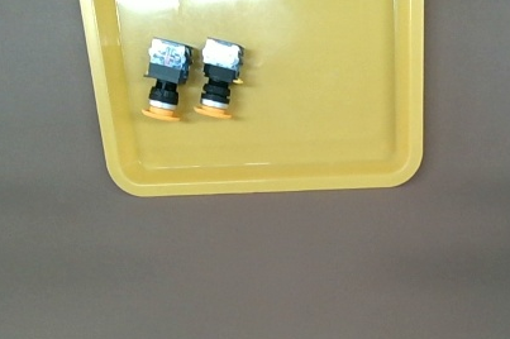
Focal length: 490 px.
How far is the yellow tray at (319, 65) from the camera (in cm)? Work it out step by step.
True span ≈ 33.4 cm
Edge pixels: (90, 65), (423, 44)
Span in pixels = √((423 - 90)² + (65 - 44)²) = 334 px
Depth = focal length × true span / span in pixels = 490 × 33.4 / 334 = 49.0 cm
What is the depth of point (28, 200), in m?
0.56
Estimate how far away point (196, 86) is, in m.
0.52
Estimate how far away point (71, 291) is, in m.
0.59
